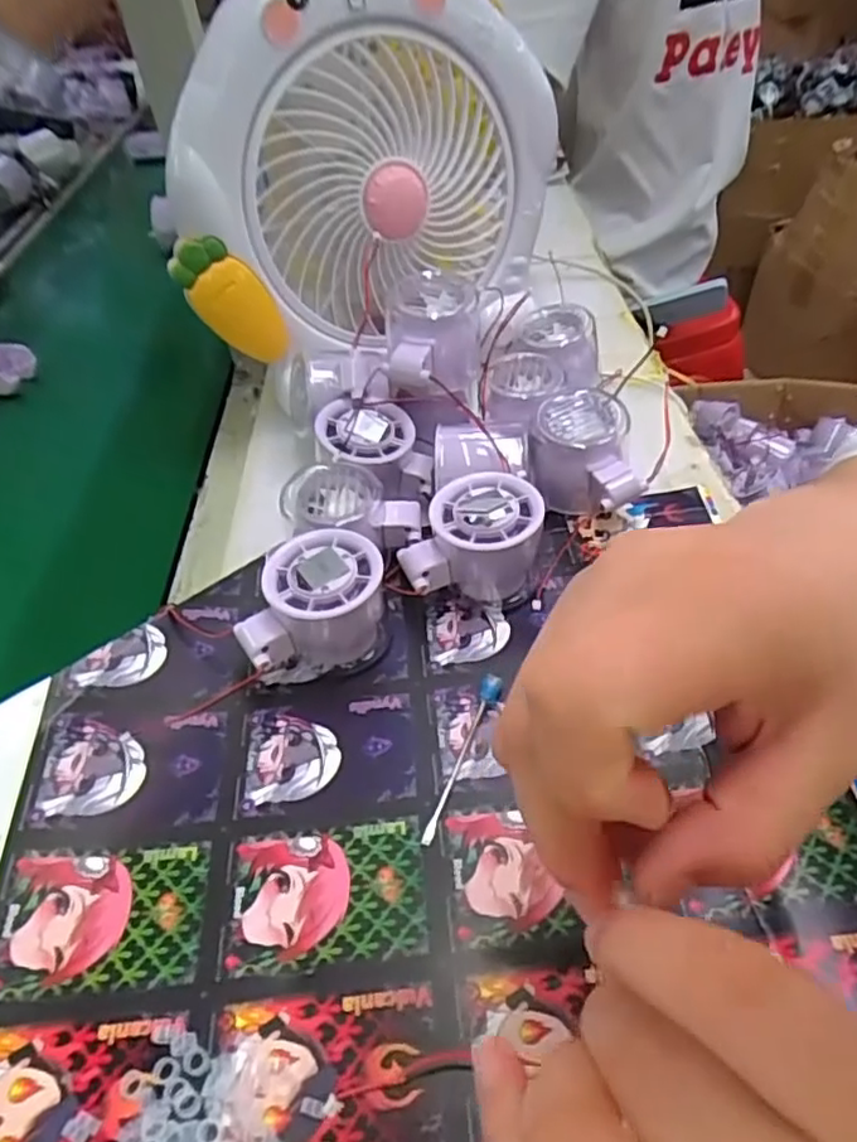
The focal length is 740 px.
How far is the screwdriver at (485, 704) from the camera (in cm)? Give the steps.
Opposite edges: (496, 676), (428, 847)
Real size across the view ≈ 8.5 cm
Apparent size = √((496 - 428)² + (847 - 676)²) = 184 px
Depth = focal length × real size / apparent size = 740 × 8.5 / 184 = 34.2 cm
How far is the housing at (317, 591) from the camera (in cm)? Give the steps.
Opposite edges: (233, 628), (380, 628)
Real size across the view ≈ 7.6 cm
Apparent size = 380 - 233 = 147 px
Depth = focal length × real size / apparent size = 740 × 7.6 / 147 = 38.3 cm
